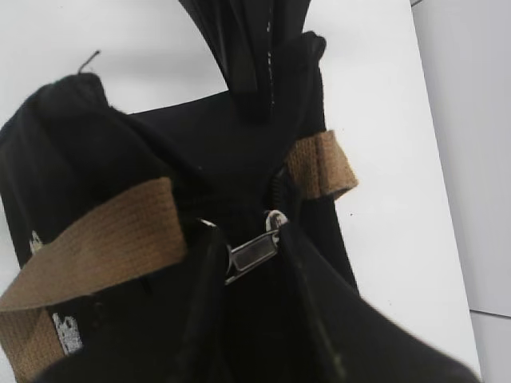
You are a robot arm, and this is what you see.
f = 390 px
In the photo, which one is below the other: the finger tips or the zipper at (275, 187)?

the finger tips

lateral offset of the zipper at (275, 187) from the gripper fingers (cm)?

right 0.9

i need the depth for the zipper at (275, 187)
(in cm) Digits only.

14.7

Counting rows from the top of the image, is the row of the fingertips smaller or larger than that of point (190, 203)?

larger

